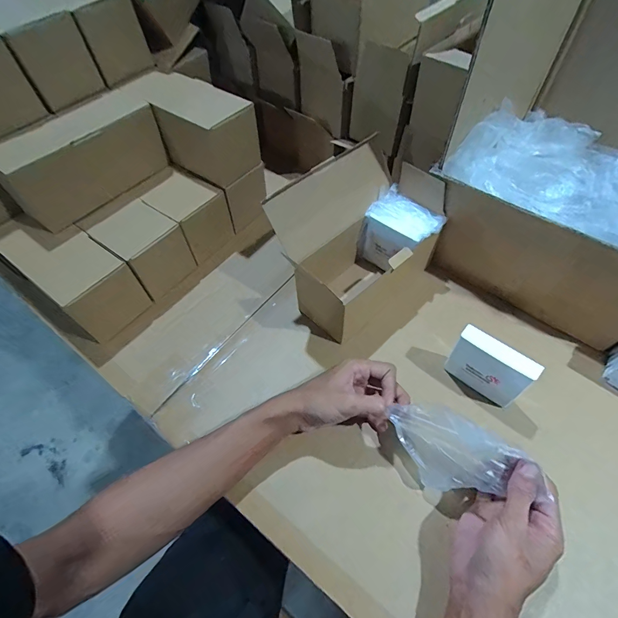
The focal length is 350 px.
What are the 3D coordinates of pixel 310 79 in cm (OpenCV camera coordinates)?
(0.3, -39.2, 59.8)

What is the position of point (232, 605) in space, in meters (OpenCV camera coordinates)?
(-0.092, 0.355, 0.419)

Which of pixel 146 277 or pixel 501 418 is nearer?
pixel 501 418

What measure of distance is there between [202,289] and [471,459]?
426mm

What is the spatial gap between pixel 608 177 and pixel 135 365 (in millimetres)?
730

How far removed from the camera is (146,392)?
45.1cm

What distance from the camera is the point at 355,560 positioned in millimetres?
363

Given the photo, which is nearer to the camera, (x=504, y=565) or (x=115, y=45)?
(x=504, y=565)

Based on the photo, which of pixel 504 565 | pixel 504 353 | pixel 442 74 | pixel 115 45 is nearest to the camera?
pixel 504 565

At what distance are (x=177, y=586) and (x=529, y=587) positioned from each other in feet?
1.272

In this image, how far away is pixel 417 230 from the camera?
1.599 ft

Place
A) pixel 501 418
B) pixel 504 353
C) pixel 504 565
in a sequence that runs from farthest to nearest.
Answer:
pixel 501 418, pixel 504 353, pixel 504 565

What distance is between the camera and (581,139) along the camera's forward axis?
0.550 metres

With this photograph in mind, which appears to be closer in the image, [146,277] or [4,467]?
[146,277]

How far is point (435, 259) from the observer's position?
21.43 inches

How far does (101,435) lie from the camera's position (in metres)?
1.132

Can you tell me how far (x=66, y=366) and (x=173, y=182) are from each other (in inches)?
38.15

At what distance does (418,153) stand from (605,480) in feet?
1.682

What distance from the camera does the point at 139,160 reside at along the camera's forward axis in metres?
0.698

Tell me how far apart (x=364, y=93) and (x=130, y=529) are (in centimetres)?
63.2

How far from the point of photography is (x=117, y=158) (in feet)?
2.126

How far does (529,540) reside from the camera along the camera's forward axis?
0.295m

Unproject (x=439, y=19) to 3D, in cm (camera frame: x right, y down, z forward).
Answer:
(16.8, -37.3, 45.1)
